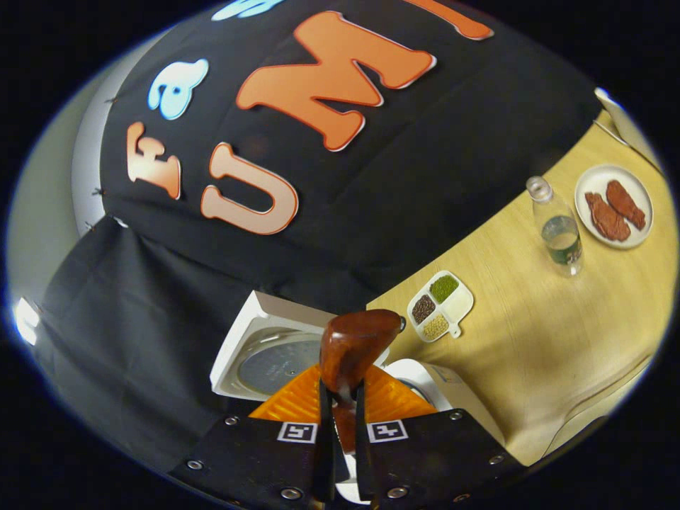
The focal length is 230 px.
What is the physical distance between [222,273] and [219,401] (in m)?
0.65

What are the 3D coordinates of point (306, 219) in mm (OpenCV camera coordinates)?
(-98, -118, 649)

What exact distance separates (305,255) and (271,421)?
2.362ft

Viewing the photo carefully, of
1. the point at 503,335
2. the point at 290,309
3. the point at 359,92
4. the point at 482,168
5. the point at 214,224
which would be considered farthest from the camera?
the point at 214,224

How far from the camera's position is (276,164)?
1.692 ft

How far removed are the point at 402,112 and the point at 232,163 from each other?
448 mm

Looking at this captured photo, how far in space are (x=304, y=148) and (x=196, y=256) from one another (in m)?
0.66

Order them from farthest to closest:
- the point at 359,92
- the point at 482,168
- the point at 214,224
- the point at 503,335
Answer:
1. the point at 214,224
2. the point at 482,168
3. the point at 359,92
4. the point at 503,335

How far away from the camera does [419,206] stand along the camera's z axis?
0.56 m

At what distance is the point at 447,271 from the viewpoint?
1.709ft

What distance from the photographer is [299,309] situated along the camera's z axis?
9.51 inches

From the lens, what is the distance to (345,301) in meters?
0.94

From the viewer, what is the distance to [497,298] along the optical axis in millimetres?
367

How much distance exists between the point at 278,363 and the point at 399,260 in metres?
0.56

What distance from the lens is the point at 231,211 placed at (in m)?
0.65

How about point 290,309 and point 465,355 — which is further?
point 465,355

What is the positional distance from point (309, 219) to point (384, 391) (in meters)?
0.60

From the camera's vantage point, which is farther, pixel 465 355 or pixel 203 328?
pixel 203 328

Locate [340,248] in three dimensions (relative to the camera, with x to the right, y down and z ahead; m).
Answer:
(0.001, -0.022, 0.725)

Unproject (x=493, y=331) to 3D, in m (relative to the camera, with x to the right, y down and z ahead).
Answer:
(0.293, 0.162, 0.337)

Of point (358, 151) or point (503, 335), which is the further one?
point (358, 151)

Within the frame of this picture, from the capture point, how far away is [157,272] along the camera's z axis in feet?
2.33

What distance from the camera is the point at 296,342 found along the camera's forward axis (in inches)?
9.65
